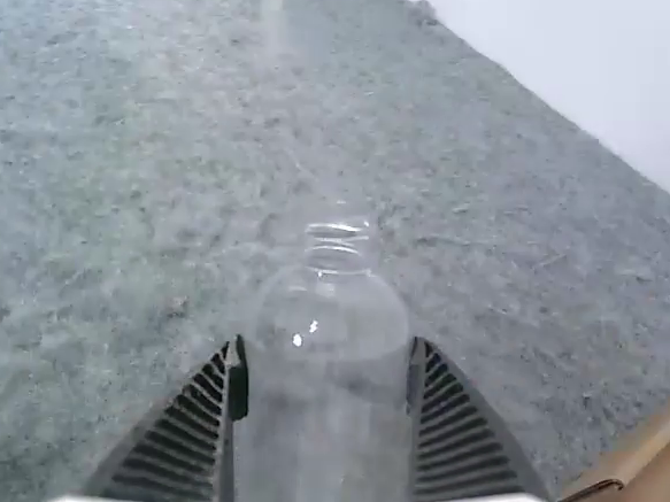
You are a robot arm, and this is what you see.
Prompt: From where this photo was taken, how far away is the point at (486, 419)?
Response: 3.8 in

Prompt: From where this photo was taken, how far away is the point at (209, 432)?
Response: 3.8 in

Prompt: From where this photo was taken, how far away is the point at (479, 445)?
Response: 3.6 in

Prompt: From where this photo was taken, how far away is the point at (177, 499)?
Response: 3.2 in

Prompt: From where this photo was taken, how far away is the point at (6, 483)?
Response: 7.6 in

